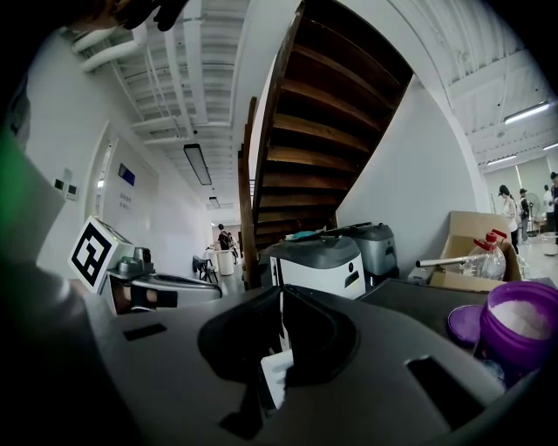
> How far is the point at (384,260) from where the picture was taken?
92.7 cm.
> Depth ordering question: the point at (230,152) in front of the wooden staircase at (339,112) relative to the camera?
No.
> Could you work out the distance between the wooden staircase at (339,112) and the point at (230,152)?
Around 180.9 cm.
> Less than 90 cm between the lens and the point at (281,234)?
No.
